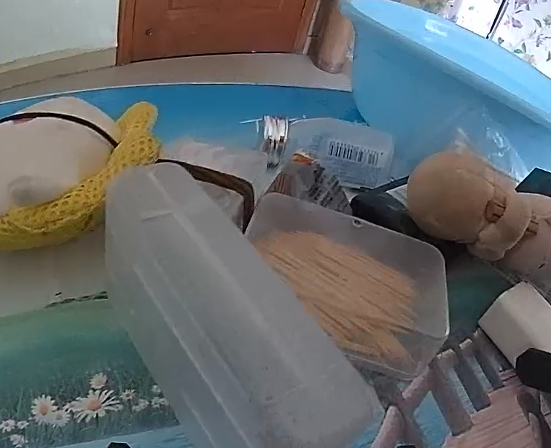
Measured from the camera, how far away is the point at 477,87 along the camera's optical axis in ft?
0.789

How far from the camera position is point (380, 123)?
332 mm

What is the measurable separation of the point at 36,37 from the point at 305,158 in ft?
5.072

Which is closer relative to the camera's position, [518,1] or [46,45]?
[518,1]

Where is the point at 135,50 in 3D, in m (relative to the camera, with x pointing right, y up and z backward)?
(-0.522, 0.701, -1.609)

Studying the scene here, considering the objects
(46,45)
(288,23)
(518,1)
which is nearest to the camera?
(518,1)

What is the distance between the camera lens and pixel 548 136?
25.3 cm

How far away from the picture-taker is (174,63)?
5.559 feet

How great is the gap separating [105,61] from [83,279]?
1.616 metres

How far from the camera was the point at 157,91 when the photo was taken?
0.336m

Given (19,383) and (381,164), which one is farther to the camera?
(381,164)

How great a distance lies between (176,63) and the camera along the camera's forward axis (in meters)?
1.697

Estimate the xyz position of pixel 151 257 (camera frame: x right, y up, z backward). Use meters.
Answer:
(-0.037, -0.009, -0.132)

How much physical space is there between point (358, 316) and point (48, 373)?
0.128m

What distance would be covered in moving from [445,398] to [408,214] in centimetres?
9.6

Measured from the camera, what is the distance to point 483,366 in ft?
0.642

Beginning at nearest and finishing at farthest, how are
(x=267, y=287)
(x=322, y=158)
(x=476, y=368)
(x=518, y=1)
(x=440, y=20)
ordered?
(x=267, y=287) < (x=476, y=368) < (x=322, y=158) < (x=440, y=20) < (x=518, y=1)

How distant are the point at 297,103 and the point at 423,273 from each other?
0.214 metres

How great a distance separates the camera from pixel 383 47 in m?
0.288

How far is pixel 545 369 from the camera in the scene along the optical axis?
173 mm

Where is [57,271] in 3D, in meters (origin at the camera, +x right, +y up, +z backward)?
(-0.097, -0.017, -0.183)

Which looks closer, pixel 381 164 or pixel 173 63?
pixel 381 164

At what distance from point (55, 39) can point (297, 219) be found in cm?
157.6
